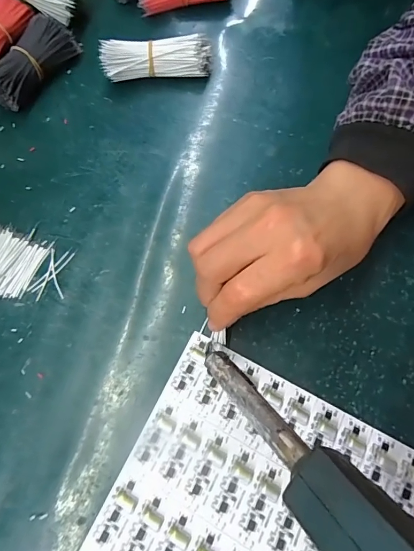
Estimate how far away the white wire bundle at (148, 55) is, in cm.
34.6
